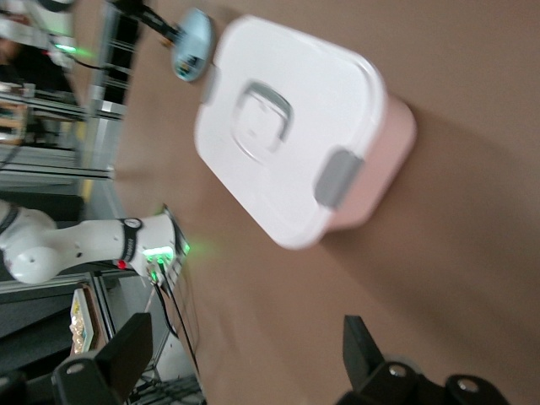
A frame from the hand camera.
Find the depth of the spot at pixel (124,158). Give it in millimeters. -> 1322 mm
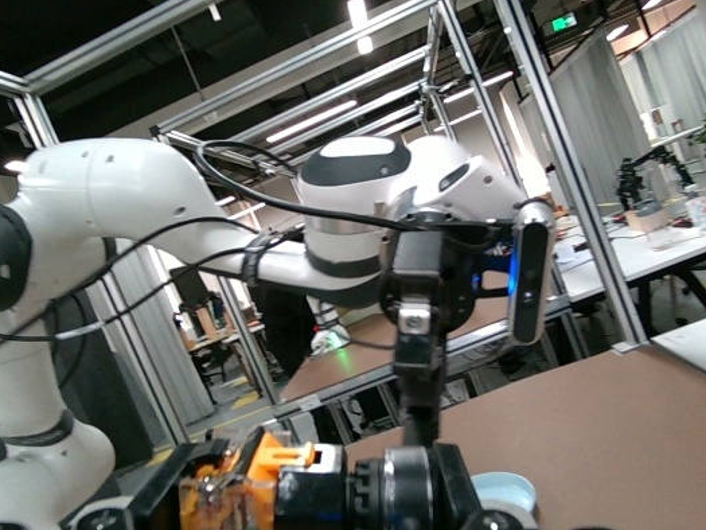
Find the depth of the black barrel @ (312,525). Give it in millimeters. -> 124 mm
